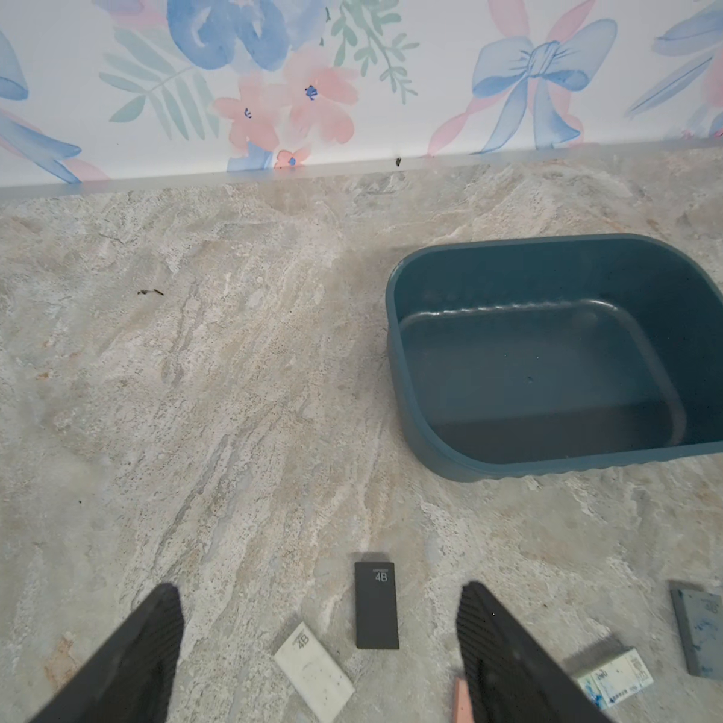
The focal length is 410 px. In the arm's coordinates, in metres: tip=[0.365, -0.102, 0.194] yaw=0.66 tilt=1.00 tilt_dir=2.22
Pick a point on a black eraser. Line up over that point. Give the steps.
Black eraser: pixel (376, 604)
Spot straight below the gripper: (316, 614)
Offset right in the image ≈ 0.036 m
Offset up in the image ≈ 0.005 m
Image right, in the arm's axes = (cos(yaw), sin(yaw)) = (cos(0.66), sin(0.66)) = (0.790, 0.613)
Image up, in the arm's axes = (-sin(yaw), cos(yaw)) = (-0.613, 0.790)
Move = offset right × image right + offset up × image up = 0.036 × (0.790, 0.613) + 0.005 × (-0.613, 0.790) = (0.025, 0.026) m
Goal = tip + move = (0.365, -0.102) + (0.025, 0.026) = (0.390, -0.076) m
Distance to move = √(0.025² + 0.026²) = 0.036 m
Already lined up (within 0.02 m)? 0.036 ≥ 0.02, so no
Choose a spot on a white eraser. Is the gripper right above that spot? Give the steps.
White eraser: pixel (315, 671)
Spot straight below the gripper: (316, 614)
Offset right in the image ≈ 0.000 m
Offset up in the image ≈ -0.026 m
Image right, in the arm's axes = (cos(yaw), sin(yaw)) = (cos(0.66), sin(0.66)) = (0.790, 0.613)
Image up, in the arm's axes = (-sin(yaw), cos(yaw)) = (-0.613, 0.790)
Move = offset right × image right + offset up × image up = 0.000 × (0.790, 0.613) + (-0.026) × (-0.613, 0.790) = (0.016, -0.021) m
Goal = tip + move = (0.365, -0.102) + (0.016, -0.021) = (0.381, -0.123) m
Distance to move = √(0.016² + (-0.021)²) = 0.026 m
Lined up (within 0.02 m)? 0.026 ≥ 0.02, so no
